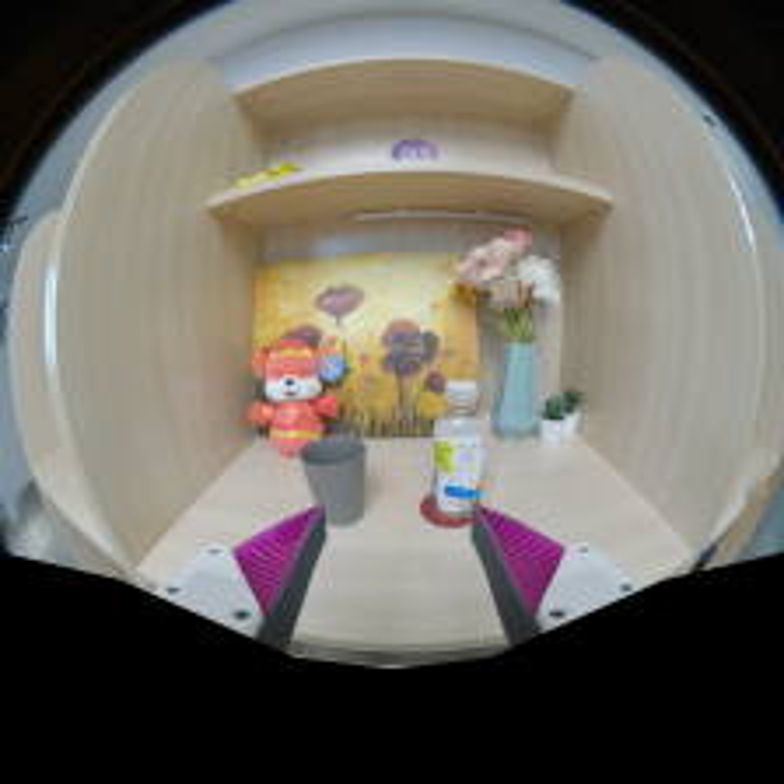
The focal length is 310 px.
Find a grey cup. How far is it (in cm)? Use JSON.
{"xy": [334, 467], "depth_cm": 33.8}
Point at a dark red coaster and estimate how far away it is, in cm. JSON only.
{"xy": [428, 509], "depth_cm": 40.7}
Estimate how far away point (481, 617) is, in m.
0.225
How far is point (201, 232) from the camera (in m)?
0.406
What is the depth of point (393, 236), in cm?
64.0
